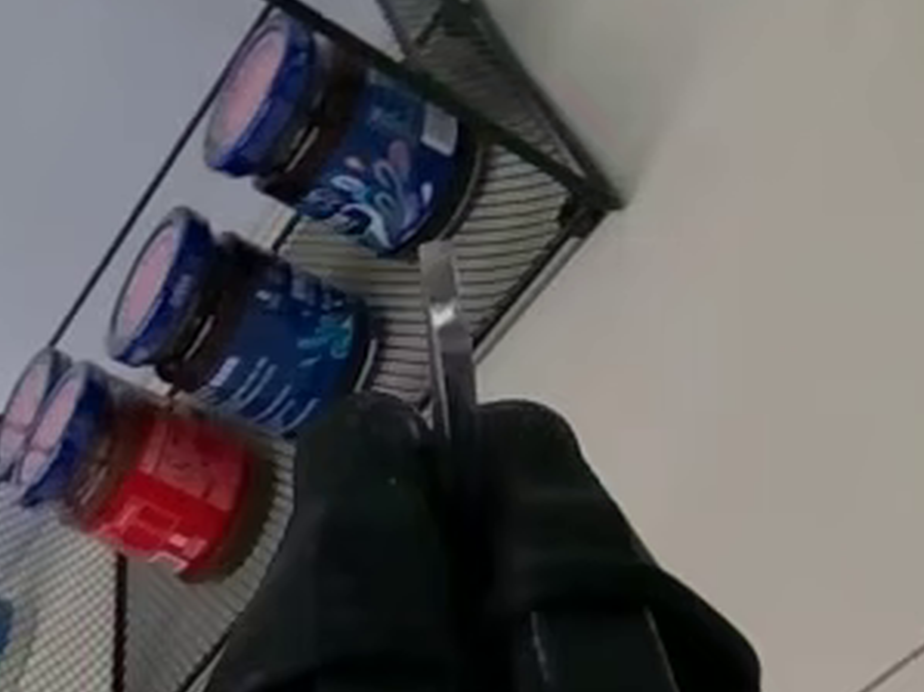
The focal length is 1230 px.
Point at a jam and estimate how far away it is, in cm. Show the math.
Location: (264, 341)
Opposite edges: (207, 402), (281, 259)
Apparent span = √((281 − 207)² + (402 − 259)²) = 161 px
Physical span ≈ 5.4 cm
Distance from the camera = focal length × physical span / apparent span = 1230 × 5.4 / 161 = 41.3 cm
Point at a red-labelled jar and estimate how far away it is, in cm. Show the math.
Location: (168, 486)
Opposite edges: (114, 549), (177, 408)
Apparent span = √((177 − 114)² + (549 − 408)²) = 154 px
Physical span ≈ 5.5 cm
Distance from the camera = focal length × physical span / apparent span = 1230 × 5.5 / 154 = 43.9 cm
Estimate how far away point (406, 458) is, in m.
0.086
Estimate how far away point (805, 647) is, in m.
0.226
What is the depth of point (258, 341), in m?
0.404
